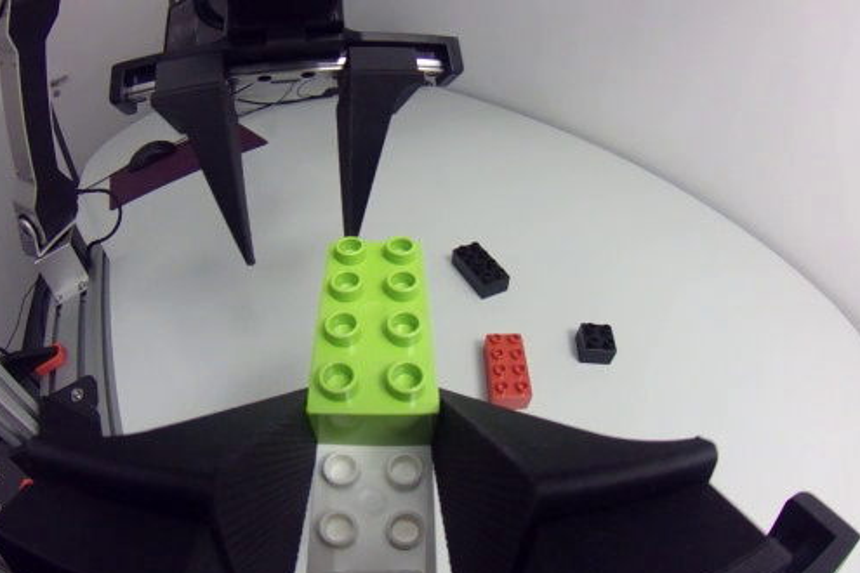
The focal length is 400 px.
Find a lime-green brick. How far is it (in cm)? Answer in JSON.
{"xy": [372, 400], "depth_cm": 9.4}
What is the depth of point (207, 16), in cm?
18.5
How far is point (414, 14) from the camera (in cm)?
90.6
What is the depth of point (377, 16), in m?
1.034
